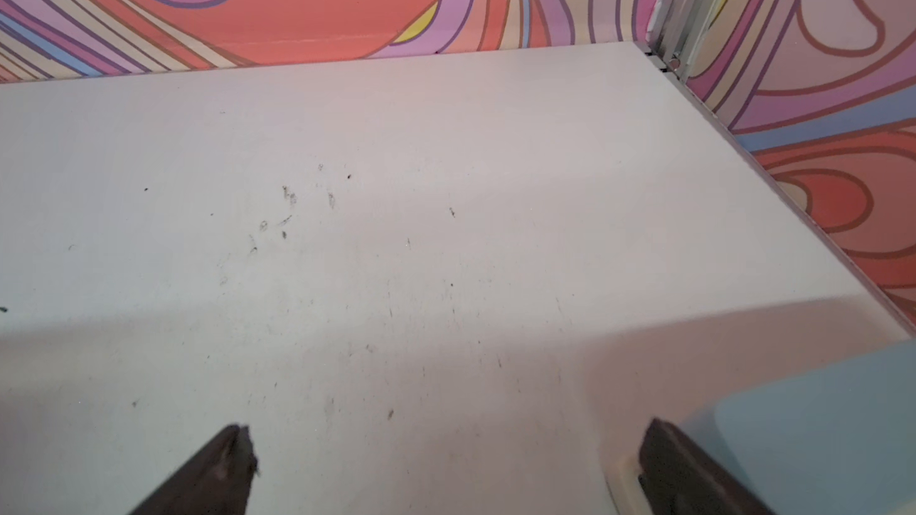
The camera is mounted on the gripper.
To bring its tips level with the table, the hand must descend 7.9 centimeters.
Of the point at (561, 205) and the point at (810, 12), the point at (561, 205) is lower.
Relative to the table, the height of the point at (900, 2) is 8.4 centimeters.
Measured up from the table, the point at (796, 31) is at 4.5 centimeters.
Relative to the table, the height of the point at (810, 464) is 6.3 centimeters.
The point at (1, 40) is 1.7 centimeters above the table.
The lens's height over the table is 18.2 centimeters.
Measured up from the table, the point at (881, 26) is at 7.0 centimeters.
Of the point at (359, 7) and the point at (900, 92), the point at (900, 92) is higher.
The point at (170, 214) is 0.0 centimeters above the table.
